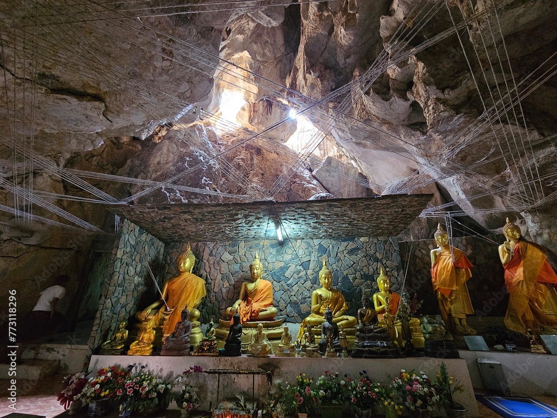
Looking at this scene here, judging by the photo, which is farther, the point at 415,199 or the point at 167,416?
the point at 415,199

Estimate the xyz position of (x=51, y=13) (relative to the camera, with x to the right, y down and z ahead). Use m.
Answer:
(-2.84, -2.45, 3.12)

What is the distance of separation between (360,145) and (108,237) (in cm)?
864

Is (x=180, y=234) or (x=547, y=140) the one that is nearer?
(x=547, y=140)

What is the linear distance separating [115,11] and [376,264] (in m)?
7.28

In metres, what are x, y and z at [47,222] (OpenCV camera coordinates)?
(-5.75, 0.32, 6.18)

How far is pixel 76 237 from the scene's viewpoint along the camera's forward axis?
7656mm

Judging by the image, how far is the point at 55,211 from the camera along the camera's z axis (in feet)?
18.1

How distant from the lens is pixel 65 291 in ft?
22.4

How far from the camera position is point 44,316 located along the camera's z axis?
6355 millimetres

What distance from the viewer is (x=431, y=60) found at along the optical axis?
4.53m

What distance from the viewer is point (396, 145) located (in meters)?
6.30

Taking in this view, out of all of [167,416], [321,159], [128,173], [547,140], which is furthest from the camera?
[321,159]

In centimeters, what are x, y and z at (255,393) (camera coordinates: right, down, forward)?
(-37, 306, 412)

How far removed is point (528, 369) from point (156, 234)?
8536 mm

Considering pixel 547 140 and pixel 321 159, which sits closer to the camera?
pixel 547 140

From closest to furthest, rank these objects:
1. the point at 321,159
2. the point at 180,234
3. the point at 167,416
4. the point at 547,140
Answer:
the point at 167,416 < the point at 547,140 < the point at 180,234 < the point at 321,159

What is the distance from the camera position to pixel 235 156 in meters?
12.6

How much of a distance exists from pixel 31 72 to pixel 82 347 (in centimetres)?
505

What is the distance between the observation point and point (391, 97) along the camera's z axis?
5.51m

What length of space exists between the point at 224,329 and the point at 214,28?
6.32 meters

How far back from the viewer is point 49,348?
5.20 m

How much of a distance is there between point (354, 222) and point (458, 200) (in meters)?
3.12
